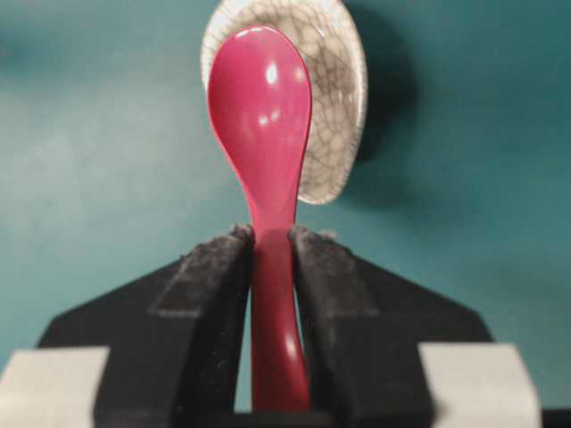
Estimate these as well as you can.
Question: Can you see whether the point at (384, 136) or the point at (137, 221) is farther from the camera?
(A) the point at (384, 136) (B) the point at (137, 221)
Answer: B

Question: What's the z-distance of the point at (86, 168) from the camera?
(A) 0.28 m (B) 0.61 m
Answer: A

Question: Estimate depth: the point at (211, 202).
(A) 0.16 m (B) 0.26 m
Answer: B

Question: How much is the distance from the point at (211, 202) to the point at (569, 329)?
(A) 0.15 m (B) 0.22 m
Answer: A

